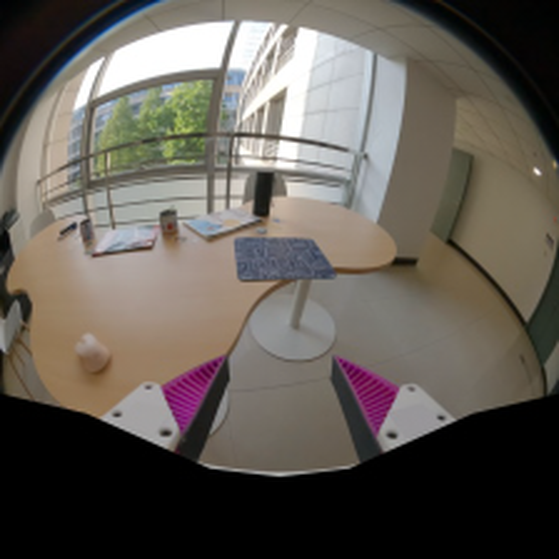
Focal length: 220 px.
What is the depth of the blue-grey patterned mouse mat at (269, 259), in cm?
73.1
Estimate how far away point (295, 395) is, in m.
1.060
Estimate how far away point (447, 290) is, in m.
2.114
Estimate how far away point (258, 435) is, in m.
0.849
